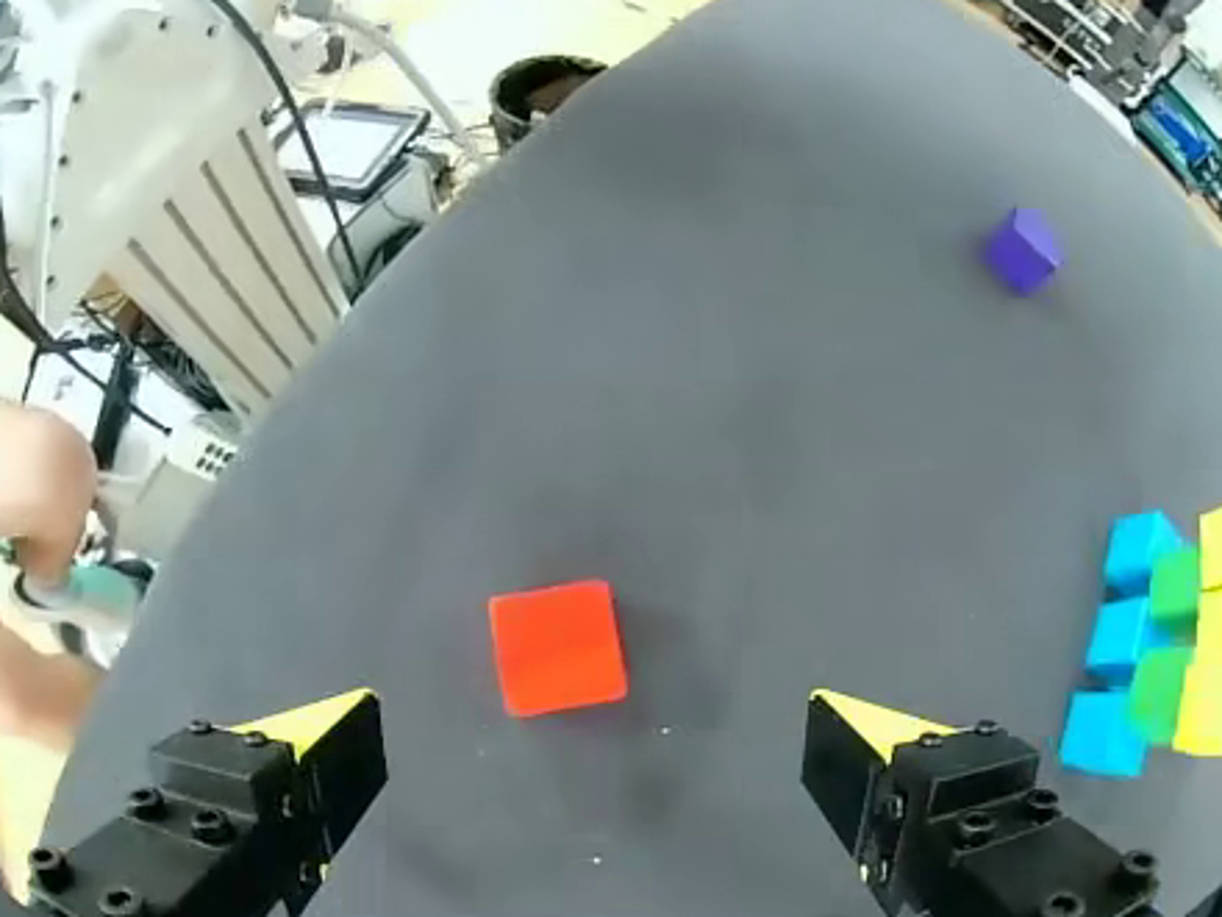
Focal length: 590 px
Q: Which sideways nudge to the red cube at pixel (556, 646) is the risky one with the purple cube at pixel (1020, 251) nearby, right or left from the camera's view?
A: Right.
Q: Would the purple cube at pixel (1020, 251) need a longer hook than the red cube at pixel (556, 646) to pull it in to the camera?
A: Yes.
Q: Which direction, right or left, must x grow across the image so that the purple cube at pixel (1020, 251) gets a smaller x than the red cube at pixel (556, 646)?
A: Left.
